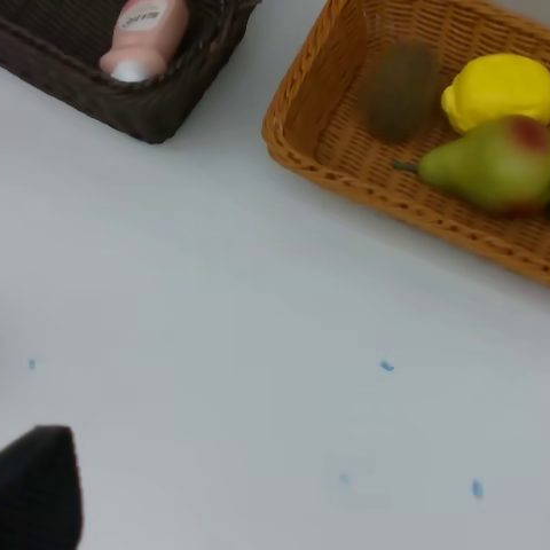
To be level with the orange-tan basket at x=298, y=125, the gripper must still advance 0.43 metres.
To grasp the orange-tan basket at x=298, y=125, the jaws have to slide left.
